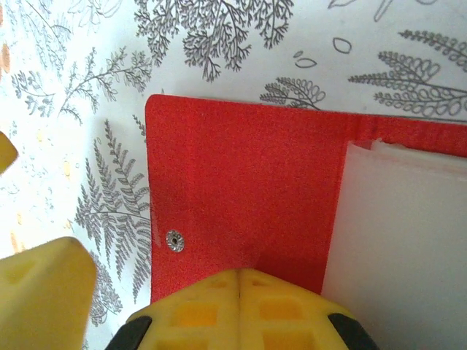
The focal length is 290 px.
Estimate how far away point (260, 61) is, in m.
0.087
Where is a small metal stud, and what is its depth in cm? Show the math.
Location: (174, 241)
Endpoints: (170, 230), (180, 251)
Size in pixels = √((180 - 170)² + (251 - 230)²) = 23 px
Actual size ≈ 1.0 cm
Depth = focal length × actual size / size in pixels = 290 × 1.0 / 23 = 12.6 cm
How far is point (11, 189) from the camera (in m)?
0.318
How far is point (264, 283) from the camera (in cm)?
7.9
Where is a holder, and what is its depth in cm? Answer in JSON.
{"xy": [241, 183], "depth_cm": 9.4}
